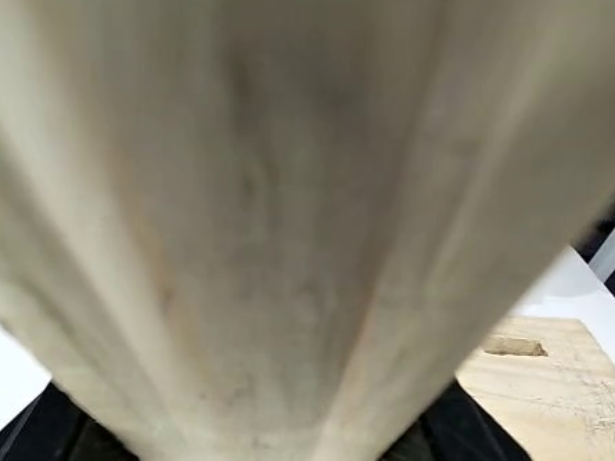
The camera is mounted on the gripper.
**Work out how far the surface at (611, 310) is from the camera's viewpoint. Use cm.**
~33.1 cm

**Which is the more distant of the surface at (547, 445) and the surface at (241, 445)?**
The surface at (547, 445)

**What's the depth to the surface at (455, 218) (cm)?**
~4.3 cm

**The surface at (58, 384) — depth (cm)?**
~5.6 cm

